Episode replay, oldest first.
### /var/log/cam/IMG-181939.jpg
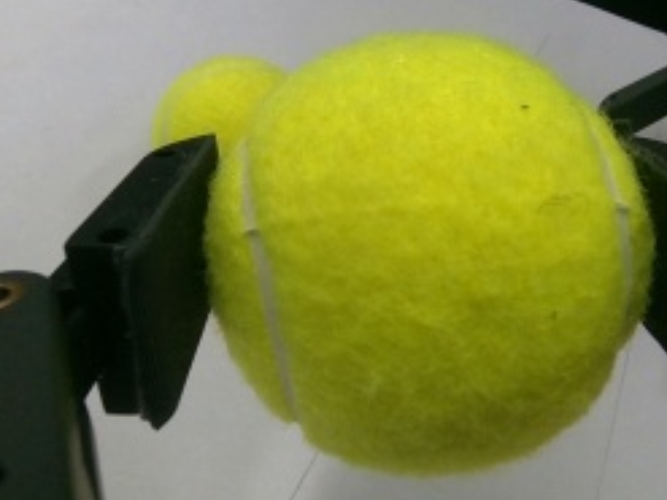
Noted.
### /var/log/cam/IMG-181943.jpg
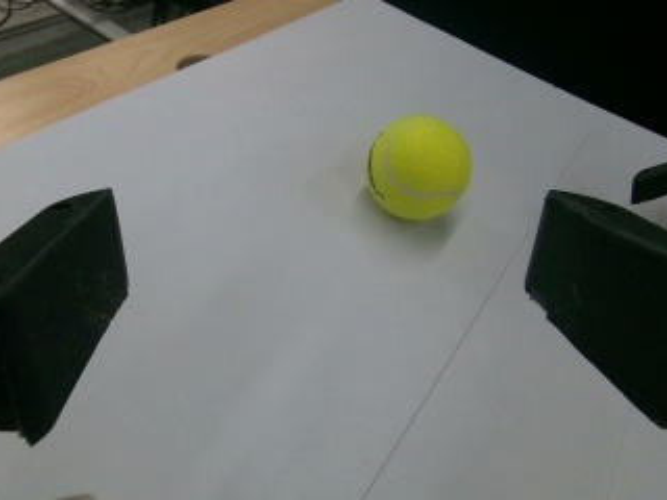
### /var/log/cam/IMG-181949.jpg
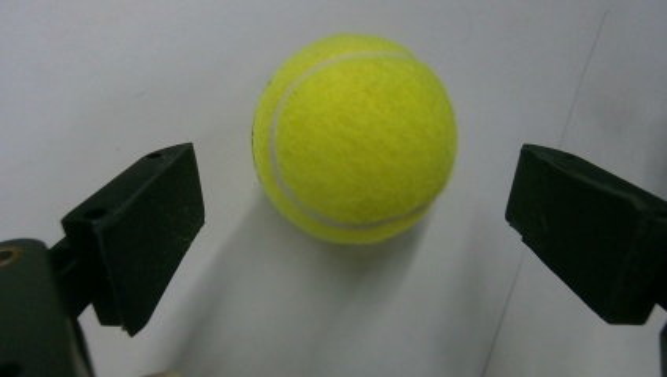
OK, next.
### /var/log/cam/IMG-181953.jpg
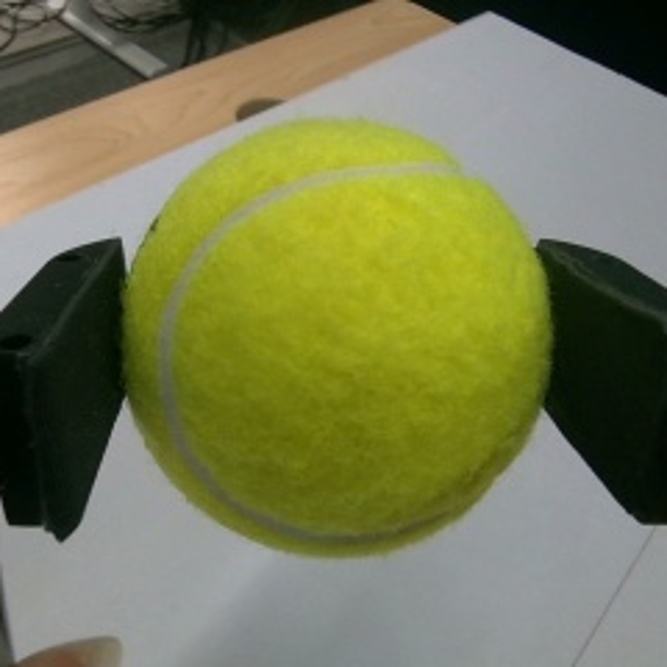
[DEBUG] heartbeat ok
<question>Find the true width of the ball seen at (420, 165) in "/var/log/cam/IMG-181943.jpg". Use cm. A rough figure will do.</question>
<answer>6 centimeters.</answer>
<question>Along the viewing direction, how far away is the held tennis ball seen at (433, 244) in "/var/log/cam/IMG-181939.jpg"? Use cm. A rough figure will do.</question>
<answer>8 centimeters.</answer>
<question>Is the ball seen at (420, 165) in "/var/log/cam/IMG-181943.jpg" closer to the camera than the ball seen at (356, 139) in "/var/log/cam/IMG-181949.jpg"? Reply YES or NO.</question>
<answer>NO.</answer>
